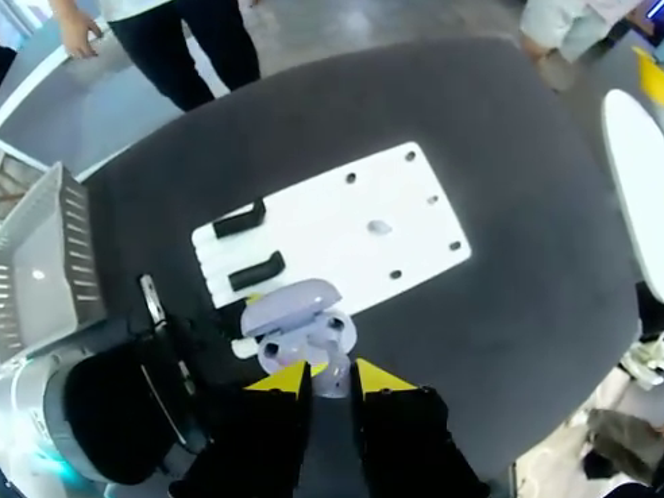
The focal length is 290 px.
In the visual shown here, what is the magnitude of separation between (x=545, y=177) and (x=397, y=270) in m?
0.280

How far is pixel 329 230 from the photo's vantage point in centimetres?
31.3

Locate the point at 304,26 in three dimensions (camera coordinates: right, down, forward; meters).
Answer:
(-0.169, -1.242, 1.227)

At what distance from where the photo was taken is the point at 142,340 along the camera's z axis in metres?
0.138

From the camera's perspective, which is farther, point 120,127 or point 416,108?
point 120,127

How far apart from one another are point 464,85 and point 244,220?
373 mm

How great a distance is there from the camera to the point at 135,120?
44.00 inches

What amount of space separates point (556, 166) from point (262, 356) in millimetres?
470

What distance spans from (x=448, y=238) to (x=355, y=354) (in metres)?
0.169

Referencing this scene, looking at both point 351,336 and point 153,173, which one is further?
point 153,173

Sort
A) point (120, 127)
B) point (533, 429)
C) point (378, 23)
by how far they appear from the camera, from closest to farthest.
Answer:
point (533, 429) < point (120, 127) < point (378, 23)

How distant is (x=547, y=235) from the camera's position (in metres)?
0.316

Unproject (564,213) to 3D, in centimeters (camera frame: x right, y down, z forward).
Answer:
(34.5, -5.8, 32.0)

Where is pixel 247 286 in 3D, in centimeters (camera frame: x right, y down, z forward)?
(-8.8, 3.9, 28.6)

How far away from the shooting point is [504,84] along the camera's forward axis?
0.354 metres

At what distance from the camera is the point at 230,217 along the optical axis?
29.4cm

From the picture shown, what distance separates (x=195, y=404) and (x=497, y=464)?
40.0 centimetres

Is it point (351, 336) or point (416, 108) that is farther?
point (416, 108)

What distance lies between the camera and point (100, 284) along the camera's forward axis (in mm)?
303

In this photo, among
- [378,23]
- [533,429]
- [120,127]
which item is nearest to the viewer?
[533,429]

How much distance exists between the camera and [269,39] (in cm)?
120.8

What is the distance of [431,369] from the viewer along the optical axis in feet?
0.962

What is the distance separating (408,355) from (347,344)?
0.636ft
